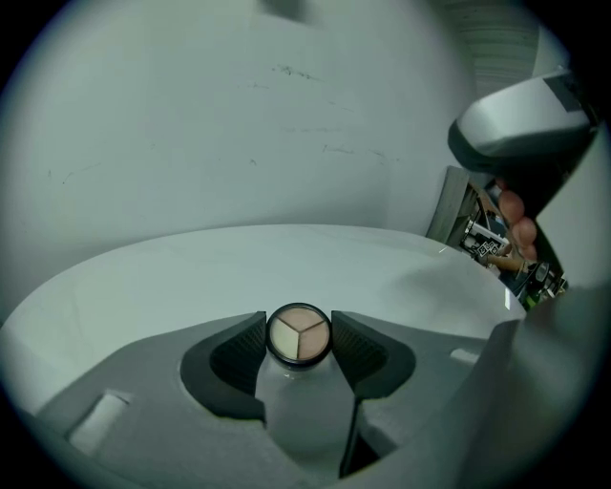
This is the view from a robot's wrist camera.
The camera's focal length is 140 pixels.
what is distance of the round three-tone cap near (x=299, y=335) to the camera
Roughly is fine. 10 centimeters
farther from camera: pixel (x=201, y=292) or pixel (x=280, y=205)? pixel (x=280, y=205)
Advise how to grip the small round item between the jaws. Gently, by its dark rim.
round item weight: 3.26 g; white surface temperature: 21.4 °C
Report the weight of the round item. The round item weighs 3.26 g.
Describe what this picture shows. A gripper holds a small round dark-rimmed object with a three-part face over a white surface, while a hand holds a grey and black device at the right.
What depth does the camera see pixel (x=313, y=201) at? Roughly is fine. 34 centimeters
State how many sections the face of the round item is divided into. It is divided into three sections.
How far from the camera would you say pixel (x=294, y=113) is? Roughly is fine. 23 centimeters
